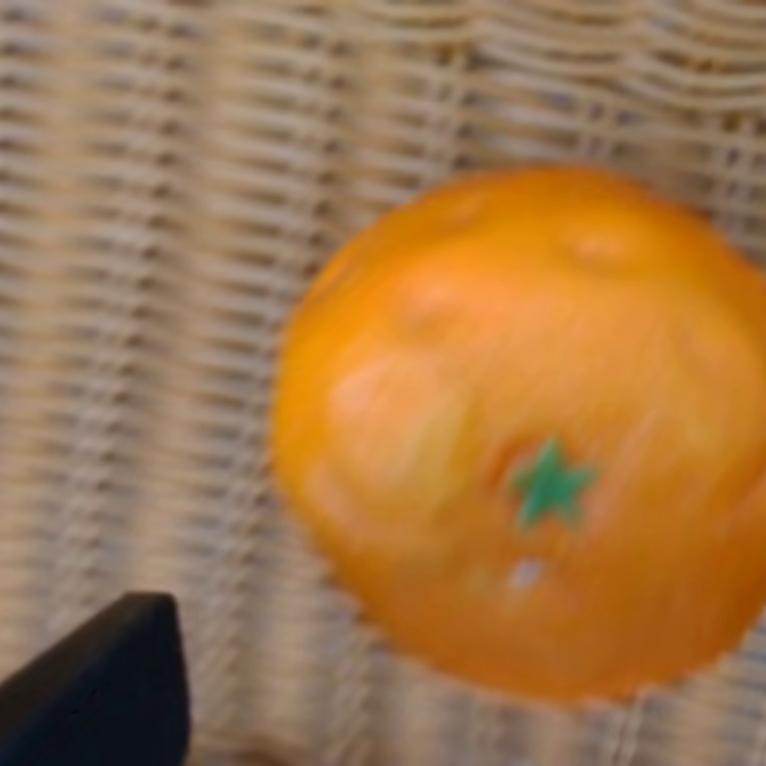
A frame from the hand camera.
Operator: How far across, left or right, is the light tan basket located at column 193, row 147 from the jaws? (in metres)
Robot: 0.059 left
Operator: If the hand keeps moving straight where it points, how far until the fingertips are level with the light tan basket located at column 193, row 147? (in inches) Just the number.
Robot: 2.9
